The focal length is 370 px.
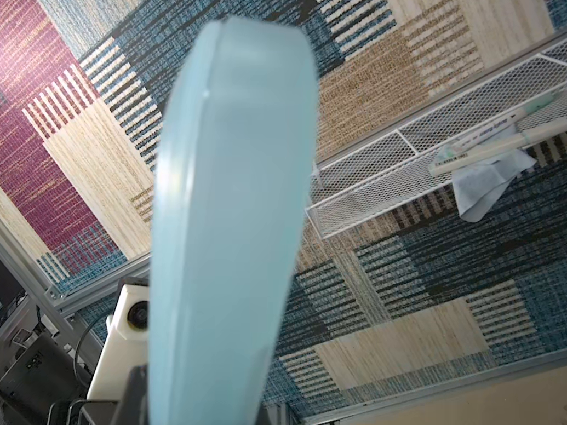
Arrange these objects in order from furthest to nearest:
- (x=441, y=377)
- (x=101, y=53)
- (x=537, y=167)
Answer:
(x=441, y=377), (x=537, y=167), (x=101, y=53)

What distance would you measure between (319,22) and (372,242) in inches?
12.70

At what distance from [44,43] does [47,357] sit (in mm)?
441

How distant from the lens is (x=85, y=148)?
54.9 cm

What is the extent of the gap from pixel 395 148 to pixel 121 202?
428 mm

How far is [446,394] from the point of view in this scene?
0.699 m

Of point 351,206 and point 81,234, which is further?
point 81,234

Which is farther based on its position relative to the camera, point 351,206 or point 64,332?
point 64,332

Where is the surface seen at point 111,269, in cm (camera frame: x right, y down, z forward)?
(-32.6, 10.2, 65.2)

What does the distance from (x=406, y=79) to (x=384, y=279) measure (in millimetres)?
298

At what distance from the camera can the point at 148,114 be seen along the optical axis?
0.532 m

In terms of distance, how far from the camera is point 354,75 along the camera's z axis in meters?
0.528

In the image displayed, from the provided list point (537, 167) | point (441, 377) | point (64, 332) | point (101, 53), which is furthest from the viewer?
point (441, 377)

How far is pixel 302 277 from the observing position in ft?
2.200

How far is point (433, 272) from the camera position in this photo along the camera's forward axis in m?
0.665

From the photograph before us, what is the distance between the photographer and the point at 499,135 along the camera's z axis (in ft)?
1.583

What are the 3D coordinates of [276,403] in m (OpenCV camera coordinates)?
(-0.025, 0.359, 0.798)

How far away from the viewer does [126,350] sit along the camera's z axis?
23.8 centimetres

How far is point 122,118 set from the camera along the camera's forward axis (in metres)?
0.533

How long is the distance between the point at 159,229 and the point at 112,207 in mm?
609

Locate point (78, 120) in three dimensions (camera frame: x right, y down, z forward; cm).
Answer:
(-33.0, -13.8, 52.9)

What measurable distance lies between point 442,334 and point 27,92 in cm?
78.2

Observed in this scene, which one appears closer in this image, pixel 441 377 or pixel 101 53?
pixel 101 53
